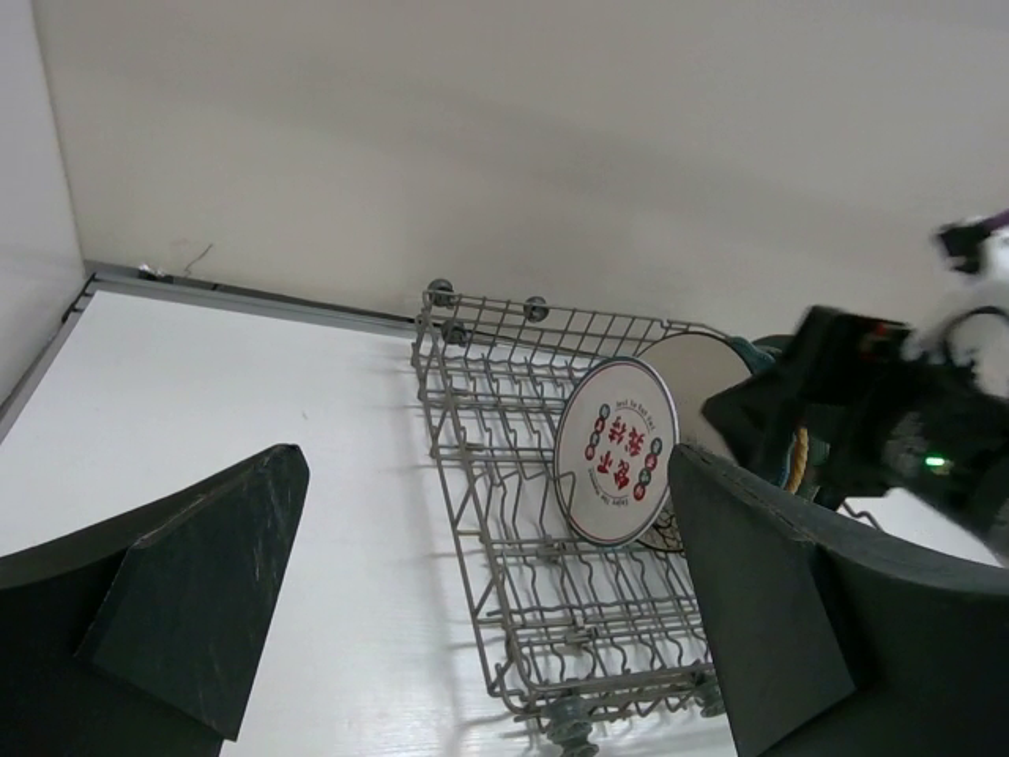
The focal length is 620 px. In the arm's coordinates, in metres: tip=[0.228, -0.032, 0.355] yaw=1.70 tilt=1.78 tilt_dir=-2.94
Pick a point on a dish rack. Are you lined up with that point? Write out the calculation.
Dish rack: at (590, 634)
Spot straight below the gripper: below the image
Error right in the image ≈ 0.181 m
Error up in the image ≈ 0.168 m
Image right, in the arm's axes = (cos(yaw), sin(yaw)) = (cos(1.70), sin(1.70)) = (-0.129, 0.992)
Image up, in the arm's axes = (-sin(yaw), cos(yaw)) = (-0.992, -0.129)
Move = error right × image right + error up × image up = 0.181 × (-0.129, 0.992) + 0.168 × (-0.992, -0.129) = (-0.190, 0.158) m
New position = tip + move = (0.228, -0.032) + (-0.190, 0.158) = (0.038, 0.126) m
Distance to move = √((-0.190)² + 0.158²) = 0.247 m
Lined up (within 0.02 m)? 0.247 ≥ 0.02, so no
